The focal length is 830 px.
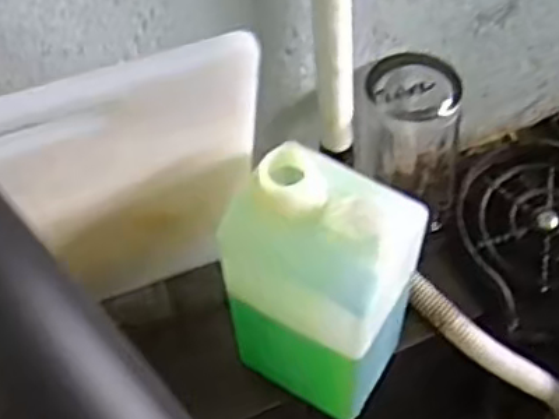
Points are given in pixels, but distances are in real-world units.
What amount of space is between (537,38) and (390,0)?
0.472 feet

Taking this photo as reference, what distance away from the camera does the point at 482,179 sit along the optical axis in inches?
23.67

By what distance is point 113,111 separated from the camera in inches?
13.44

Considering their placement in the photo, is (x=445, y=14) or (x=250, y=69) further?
(x=445, y=14)

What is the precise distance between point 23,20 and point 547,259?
0.373 m

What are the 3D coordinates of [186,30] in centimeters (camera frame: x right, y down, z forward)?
(-4.7, -9.1, 42.6)

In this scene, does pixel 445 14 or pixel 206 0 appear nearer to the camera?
pixel 206 0

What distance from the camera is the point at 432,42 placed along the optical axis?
519 millimetres

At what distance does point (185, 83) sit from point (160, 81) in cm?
1.1

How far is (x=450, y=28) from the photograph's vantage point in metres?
0.517

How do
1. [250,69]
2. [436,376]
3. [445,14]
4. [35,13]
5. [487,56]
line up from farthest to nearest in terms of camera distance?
[436,376] → [487,56] → [445,14] → [35,13] → [250,69]

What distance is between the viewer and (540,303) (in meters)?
0.566

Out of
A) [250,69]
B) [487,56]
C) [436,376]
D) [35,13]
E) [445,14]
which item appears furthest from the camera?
[436,376]

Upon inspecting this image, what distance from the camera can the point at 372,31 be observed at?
489 millimetres

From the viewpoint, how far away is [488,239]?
577 mm

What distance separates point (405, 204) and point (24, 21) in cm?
19.7

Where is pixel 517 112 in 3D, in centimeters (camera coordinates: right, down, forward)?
(18.5, -7.5, 63.0)

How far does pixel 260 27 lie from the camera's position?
445 mm

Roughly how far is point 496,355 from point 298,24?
25.8 cm

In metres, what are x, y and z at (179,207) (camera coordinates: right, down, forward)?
(-0.055, -0.001, 0.470)

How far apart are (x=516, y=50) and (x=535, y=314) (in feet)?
0.608

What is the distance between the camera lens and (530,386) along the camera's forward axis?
0.566 m

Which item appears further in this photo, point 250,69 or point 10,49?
point 10,49
